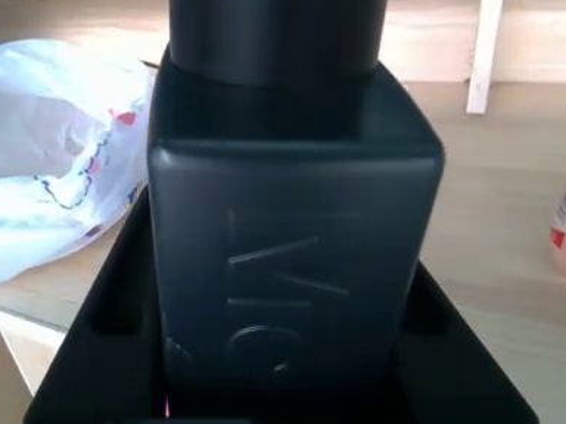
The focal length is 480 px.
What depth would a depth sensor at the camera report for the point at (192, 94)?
About 2.5 inches.
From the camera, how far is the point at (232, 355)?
About 2.9 inches.
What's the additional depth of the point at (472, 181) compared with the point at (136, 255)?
Estimated 12.9 inches.
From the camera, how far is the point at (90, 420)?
Around 2.5 inches.
